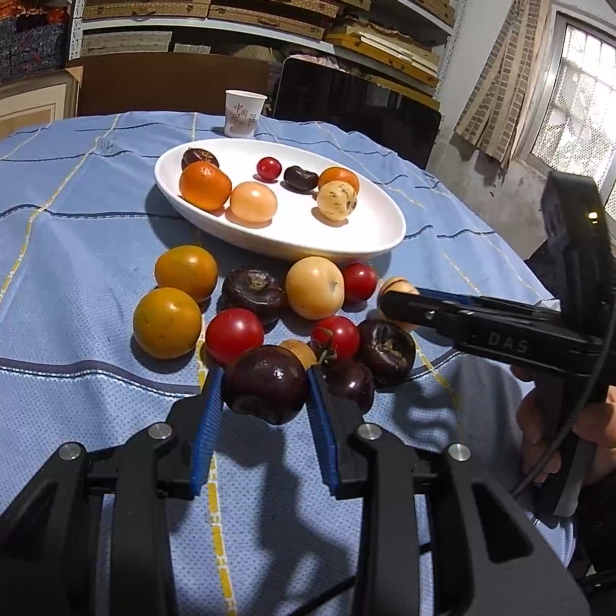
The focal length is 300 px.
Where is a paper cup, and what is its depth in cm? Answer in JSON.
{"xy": [244, 107], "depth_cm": 43.3}
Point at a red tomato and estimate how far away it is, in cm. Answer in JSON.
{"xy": [233, 332], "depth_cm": 15.5}
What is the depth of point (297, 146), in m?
0.511
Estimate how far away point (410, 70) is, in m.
1.119
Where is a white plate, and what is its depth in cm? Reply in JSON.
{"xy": [376, 227], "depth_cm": 29.9}
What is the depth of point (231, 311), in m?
0.163
